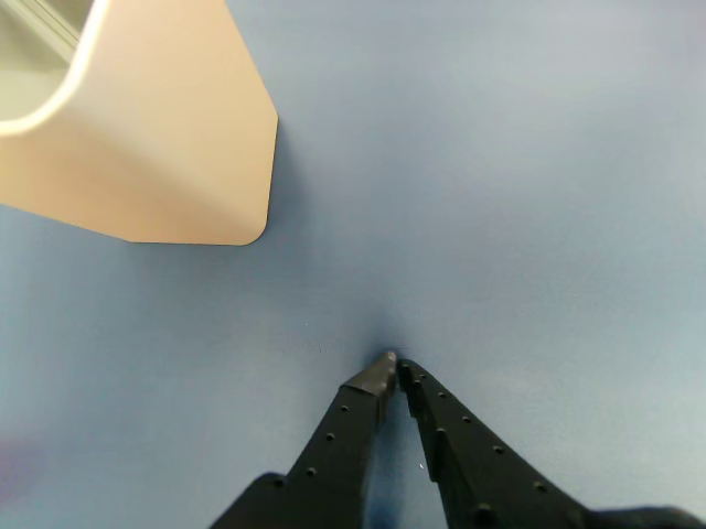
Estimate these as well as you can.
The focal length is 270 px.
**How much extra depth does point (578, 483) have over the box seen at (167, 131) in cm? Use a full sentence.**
The distance from the camera to point (578, 483) exceeds that to the box seen at (167, 131) by 2.9cm.

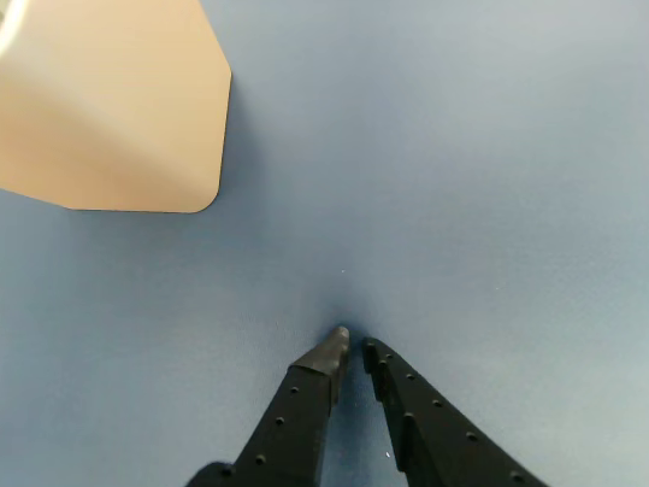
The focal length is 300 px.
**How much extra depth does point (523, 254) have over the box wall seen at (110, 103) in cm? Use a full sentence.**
The distance from the camera to point (523, 254) exceeds that to the box wall seen at (110, 103) by 6.7cm.

